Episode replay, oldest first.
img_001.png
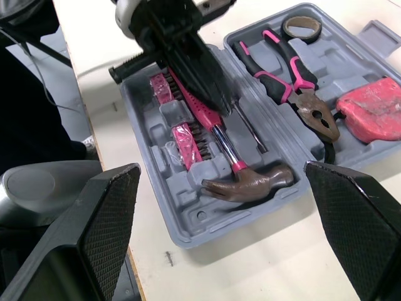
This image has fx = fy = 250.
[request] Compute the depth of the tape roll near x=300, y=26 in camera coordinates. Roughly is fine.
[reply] The image puts the tape roll near x=300, y=26 at a depth of 0.28 metres.
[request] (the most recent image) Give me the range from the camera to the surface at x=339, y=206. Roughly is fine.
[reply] Judging by eye, the surface at x=339, y=206 is 0.08 metres from the camera.
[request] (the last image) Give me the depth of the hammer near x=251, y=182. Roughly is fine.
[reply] The range from the camera to the hammer near x=251, y=182 is 0.20 metres.
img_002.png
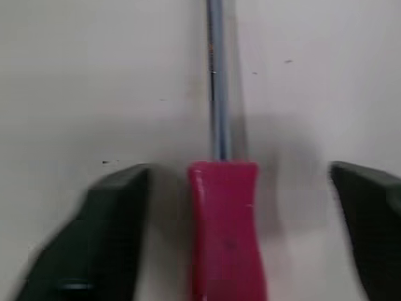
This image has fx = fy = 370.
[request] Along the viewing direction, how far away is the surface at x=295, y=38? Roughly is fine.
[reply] Looking through the camera, the surface at x=295, y=38 is about 0.11 metres away.
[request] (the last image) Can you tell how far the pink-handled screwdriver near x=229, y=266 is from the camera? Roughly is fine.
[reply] The pink-handled screwdriver near x=229, y=266 has a depth from the camera of 0.09 metres.
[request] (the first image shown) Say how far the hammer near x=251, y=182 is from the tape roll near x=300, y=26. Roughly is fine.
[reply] In the real scene, the hammer near x=251, y=182 and the tape roll near x=300, y=26 are separated by 0.21 metres, point to point.
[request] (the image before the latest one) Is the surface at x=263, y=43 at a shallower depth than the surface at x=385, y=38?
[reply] No
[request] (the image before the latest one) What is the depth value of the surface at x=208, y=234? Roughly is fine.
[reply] The depth of the surface at x=208, y=234 is 0.18 metres.
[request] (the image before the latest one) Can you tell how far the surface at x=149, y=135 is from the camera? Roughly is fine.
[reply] The distance from the camera to the surface at x=149, y=135 is 0.25 metres.
